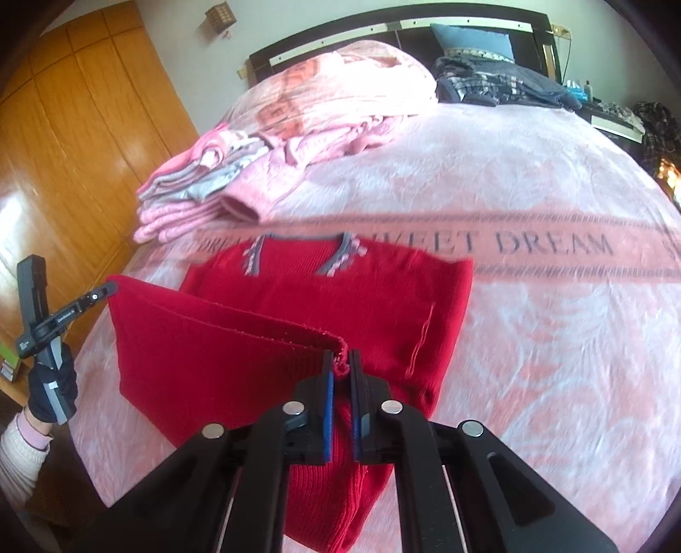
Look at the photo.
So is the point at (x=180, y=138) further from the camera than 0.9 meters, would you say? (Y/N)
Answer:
Y.
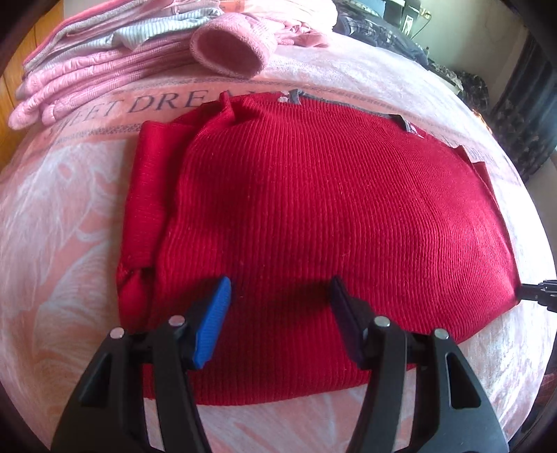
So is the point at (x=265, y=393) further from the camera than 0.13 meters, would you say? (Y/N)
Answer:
N.
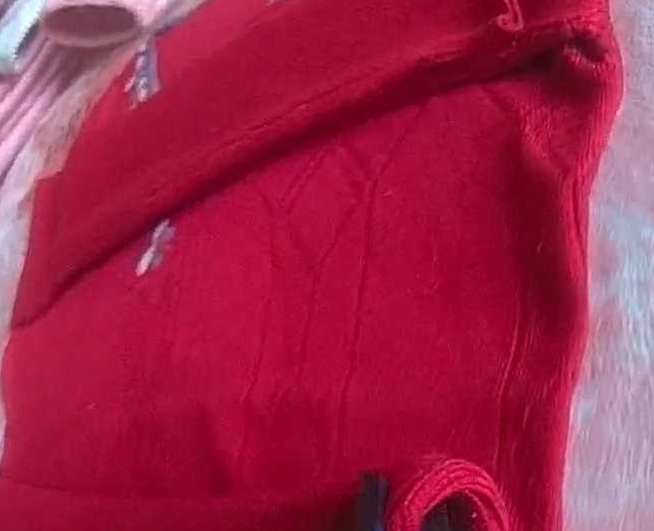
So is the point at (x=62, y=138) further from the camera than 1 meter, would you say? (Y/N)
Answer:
N.
